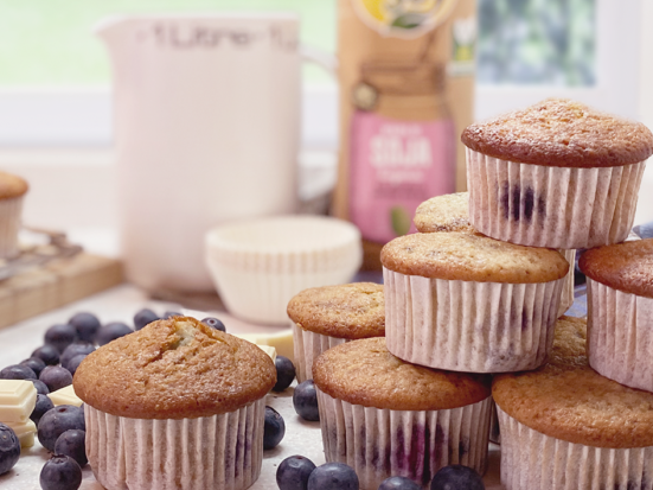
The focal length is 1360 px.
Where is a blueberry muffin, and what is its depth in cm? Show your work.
Pixel: (555, 176)
Endpoints: (467, 180), (642, 171)
Apparent size = √((642 - 467)² + (180 - 171)²) = 175 px
Actual size ≈ 6.0 cm
Distance from the camera = focal length × actual size / apparent size = 1360 × 6.0 / 175 = 46.6 cm
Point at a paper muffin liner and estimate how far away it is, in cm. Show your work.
Pixel: (551, 203)
Endpoints: (471, 196), (637, 205)
Apparent size = √((637 - 471)² + (205 - 196)²) = 166 px
Actual size ≈ 5.6 cm
Distance from the camera = focal length × actual size / apparent size = 1360 × 5.6 / 166 = 45.9 cm
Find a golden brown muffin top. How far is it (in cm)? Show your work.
Pixel: (174, 371)
Endpoints: (75, 376), (274, 367)
Apparent size = √((274 - 75)² + (376 - 367)²) = 199 px
Actual size ≈ 6.8 cm
Distance from the camera = focal length × actual size / apparent size = 1360 × 6.8 / 199 = 46.5 cm
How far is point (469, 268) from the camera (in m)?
0.46
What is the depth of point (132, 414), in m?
0.45
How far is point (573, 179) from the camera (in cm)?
45.7
